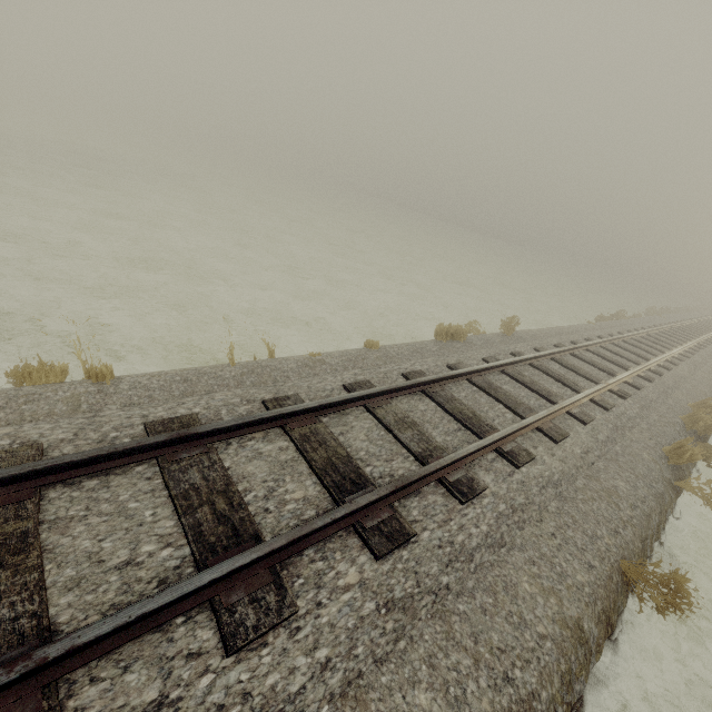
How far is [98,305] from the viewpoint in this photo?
323 inches

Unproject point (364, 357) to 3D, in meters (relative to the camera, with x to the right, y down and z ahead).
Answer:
(0.17, 0.03, 7.23)

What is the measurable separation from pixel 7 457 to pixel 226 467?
185 cm

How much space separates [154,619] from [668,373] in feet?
50.9

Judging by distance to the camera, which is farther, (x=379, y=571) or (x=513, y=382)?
(x=513, y=382)

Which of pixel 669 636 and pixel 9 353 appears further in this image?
pixel 9 353

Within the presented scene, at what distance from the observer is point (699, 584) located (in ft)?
19.4

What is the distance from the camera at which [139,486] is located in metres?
3.33

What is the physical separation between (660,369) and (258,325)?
44.1 feet

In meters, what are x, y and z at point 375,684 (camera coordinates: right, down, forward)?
(0.14, 2.43, 2.63)

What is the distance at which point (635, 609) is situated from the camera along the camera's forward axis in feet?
15.7

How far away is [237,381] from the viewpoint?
5398 millimetres

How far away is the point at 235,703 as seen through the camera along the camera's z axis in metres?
2.25

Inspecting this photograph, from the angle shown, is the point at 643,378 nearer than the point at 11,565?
No

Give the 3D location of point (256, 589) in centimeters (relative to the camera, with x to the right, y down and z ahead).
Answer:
(-78, 182, 278)

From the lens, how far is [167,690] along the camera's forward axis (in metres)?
2.21

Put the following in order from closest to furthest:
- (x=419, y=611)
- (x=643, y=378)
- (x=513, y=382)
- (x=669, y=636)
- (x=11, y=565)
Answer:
(x=11, y=565), (x=419, y=611), (x=669, y=636), (x=513, y=382), (x=643, y=378)

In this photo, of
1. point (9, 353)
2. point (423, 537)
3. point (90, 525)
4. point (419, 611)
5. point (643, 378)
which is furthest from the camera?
point (643, 378)

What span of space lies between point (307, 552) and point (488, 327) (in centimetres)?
1431

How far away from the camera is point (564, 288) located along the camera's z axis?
3198 cm

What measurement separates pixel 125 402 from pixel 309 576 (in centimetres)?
311
